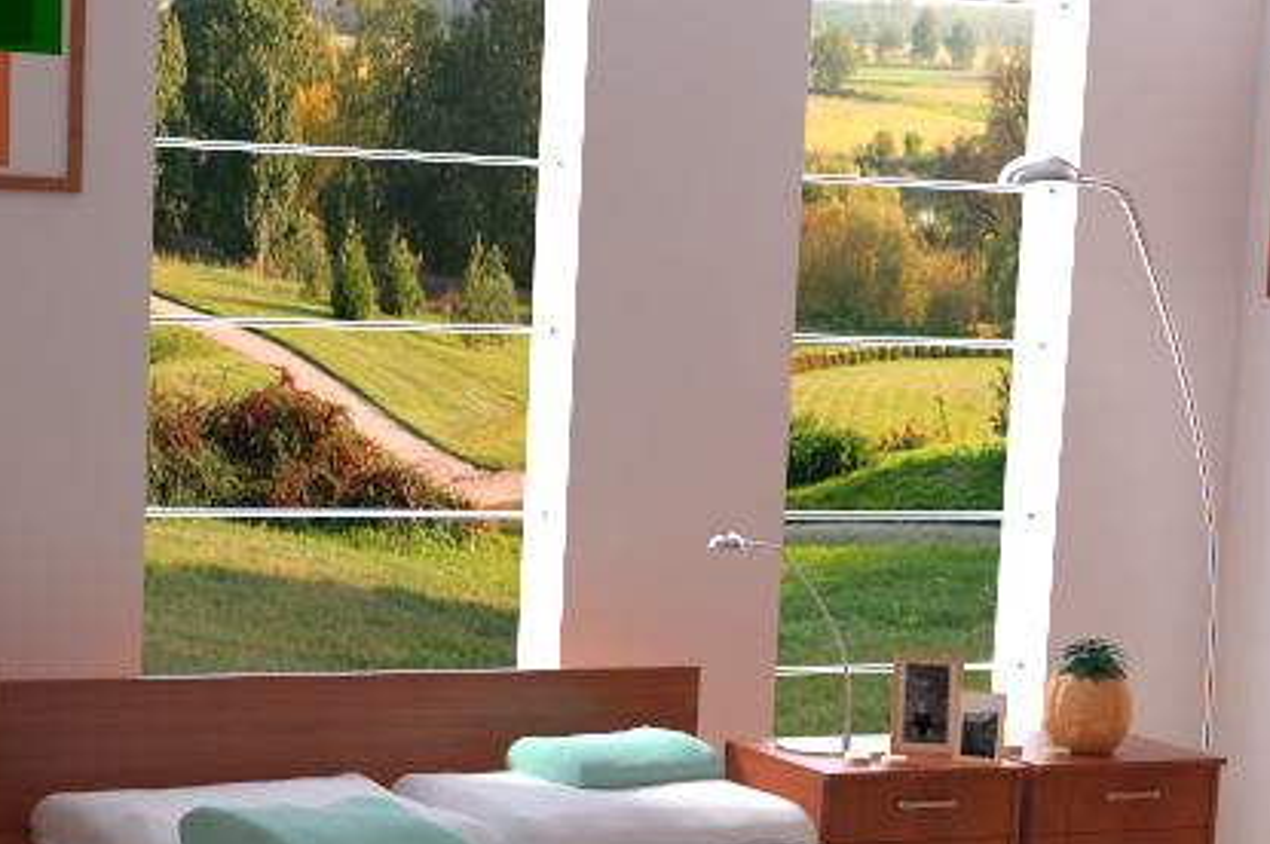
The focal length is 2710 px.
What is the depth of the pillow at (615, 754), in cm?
506.4
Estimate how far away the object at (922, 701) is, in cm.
521.4
